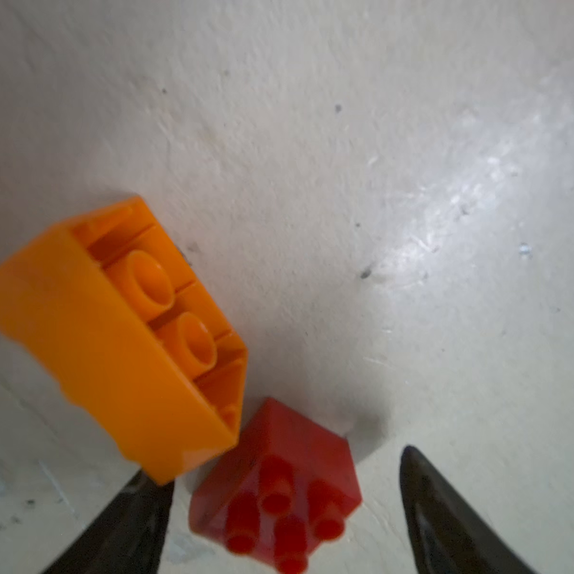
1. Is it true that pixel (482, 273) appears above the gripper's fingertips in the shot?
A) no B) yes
B
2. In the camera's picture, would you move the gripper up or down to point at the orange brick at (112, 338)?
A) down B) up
B
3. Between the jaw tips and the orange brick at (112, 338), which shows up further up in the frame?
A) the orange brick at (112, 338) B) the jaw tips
A
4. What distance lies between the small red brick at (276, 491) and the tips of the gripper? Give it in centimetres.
1.5 centimeters
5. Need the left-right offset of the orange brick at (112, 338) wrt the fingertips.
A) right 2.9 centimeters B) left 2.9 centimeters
B
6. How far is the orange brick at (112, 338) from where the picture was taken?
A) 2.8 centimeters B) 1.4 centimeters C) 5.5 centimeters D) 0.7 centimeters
C
